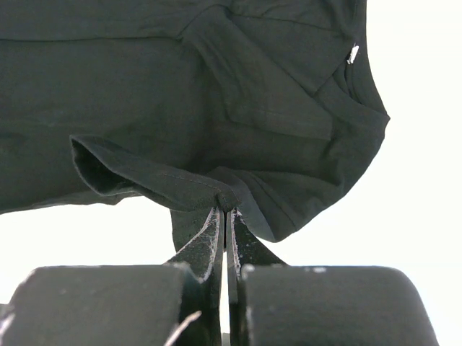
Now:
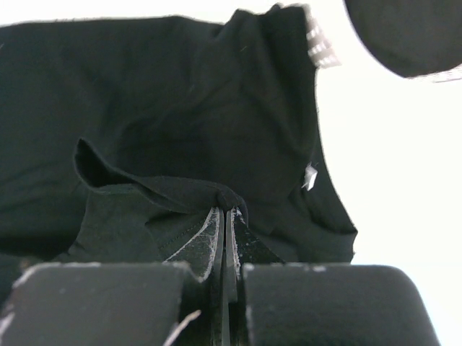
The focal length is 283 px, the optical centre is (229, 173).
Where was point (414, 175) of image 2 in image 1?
[446, 83]
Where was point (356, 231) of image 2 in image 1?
[389, 118]
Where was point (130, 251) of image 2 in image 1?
[205, 83]
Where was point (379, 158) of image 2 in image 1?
[414, 61]
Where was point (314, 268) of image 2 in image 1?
on the gripper
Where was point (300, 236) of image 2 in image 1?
[339, 105]
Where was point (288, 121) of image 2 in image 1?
[341, 9]
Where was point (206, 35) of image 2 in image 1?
out of view
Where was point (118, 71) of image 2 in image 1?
out of view
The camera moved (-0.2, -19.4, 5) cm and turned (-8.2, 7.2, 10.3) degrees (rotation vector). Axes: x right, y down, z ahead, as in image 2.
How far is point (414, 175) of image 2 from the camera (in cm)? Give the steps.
Same point in image 1: (446, 83)
Lens distortion: small
Without the rotation = (446, 83) rotated by (8.2, -7.2, -10.3) degrees = (384, 11)
Disparity in y = 11 - 175 = -164 px
Pixels from centre = 11 - 173 = -162 px
Depth = (focal length · move down - pixels from centre · move ahead) / disparity = (283 · (-19.4) - (-162) · 5) / (-164) = (-5490.2 - (-810)) / (-164) = -4680.2 / (-164) = 28.5 cm
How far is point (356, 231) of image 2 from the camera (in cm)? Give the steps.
Same point in image 1: (389, 118)
Lens distortion: small
Without the rotation = (389, 118) rotated by (8.2, -7.2, -10.3) degrees = (335, 55)
Disparity in y = 55 - 231 = -176 px
Pixels from centre = 55 - 173 = -118 px
Depth = (focal length · move down - pixels from centre · move ahead) / disparity = (283 · (-19.4) - (-118) · 5) / (-176) = (-5490.2 - (-590)) / (-176) = -4900.2 / (-176) = 27.8 cm
